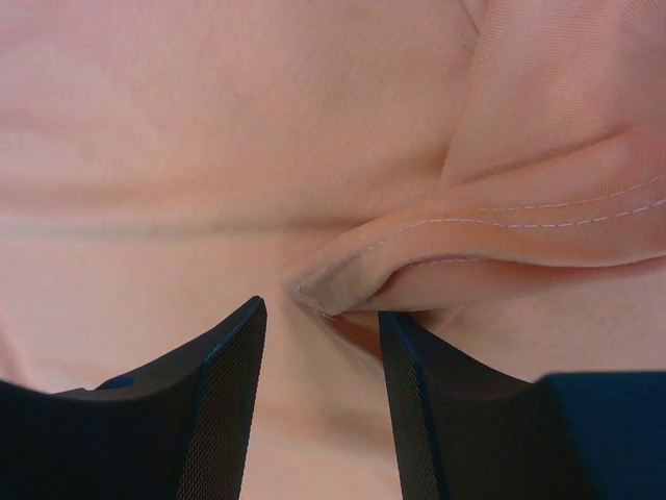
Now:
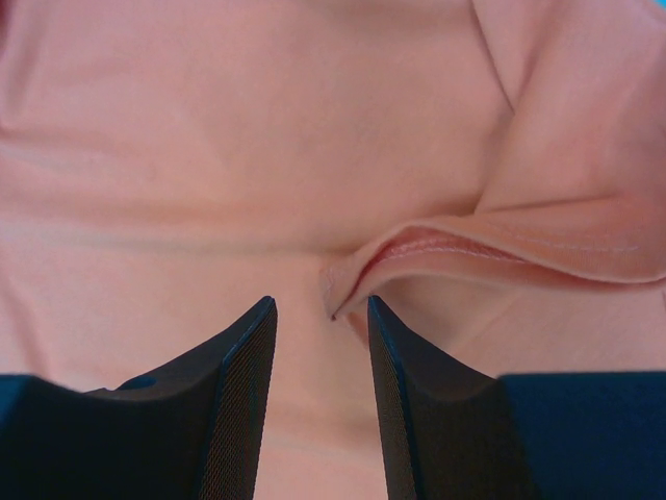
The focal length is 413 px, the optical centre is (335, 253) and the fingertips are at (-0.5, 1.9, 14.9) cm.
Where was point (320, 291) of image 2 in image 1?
[281, 274]
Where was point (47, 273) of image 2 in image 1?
[2, 267]
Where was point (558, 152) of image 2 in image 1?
[540, 81]
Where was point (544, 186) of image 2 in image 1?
[530, 138]
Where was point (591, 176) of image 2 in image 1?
[587, 110]
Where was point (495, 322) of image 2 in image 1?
[480, 300]
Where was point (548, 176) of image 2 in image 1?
[533, 120]
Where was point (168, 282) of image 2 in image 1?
[120, 271]
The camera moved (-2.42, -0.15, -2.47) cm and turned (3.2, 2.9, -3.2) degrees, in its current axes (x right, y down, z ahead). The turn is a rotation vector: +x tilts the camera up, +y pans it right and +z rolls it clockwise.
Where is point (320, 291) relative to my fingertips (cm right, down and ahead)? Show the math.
Match in image 1: (281, 274)
Lens distortion: small
Without the rotation = (281, 274) rotated by (-3.2, -2.9, 3.2) degrees = (258, 294)
Disparity in x = 258 − 320 = -62 px
Pixels from centre = 258 − 335 = -77 px
Depth = (focal length × move right − pixels from centre × move ahead) / disparity = (413 × (-2.42) − (-77) × (-2.47)) / (-62) = (-999.46 − 190.19) / (-62) = -1189.65 / (-62) = 19.2 cm
Right of the camera = (x − centre x) × depth / focal length = (320 − 335) × 19.2 / 413 = -0.7 cm
Down from the camera = (y − centre y) × depth / focal length = (291 − 253) × 19.2 / 413 = 1.8 cm
Offset = (right, down, depth) − fingertips = (-0.7, 1.8, 19.2) − (-0.5, 1.9, 14.9) = (-0.2, -0.1, 4.3) cm
Between the fingers? no
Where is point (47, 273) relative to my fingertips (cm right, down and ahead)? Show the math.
Match in image 1: (2, 267)
Lens distortion: small
Without the rotation = (2, 267) rotated by (-3.2, -2.9, 3.2) degrees = (-36, 271)
Disparity in x = -36 − 47 = -83 px
Pixels from centre = -36 − 335 = -371 px
Depth = (focal length × move right − pixels from centre × move ahead) / disparity = (413 × (-2.42) − (-371) × (-2.47)) / (-83) = (-999.46 − 916.37) / (-83) = -1915.83 / (-83) = 23.1 cm
Right of the camera ≈ -16.3 cm
Down from the camera ≈ 1.2 cm
Offset = (right, down, depth) − fingertips = (-16.3, 1.2, 23.1) − (-0.5, 1.9, 14.9) = (-15.8, -0.7, 8.2) cm
Between the fingers? no
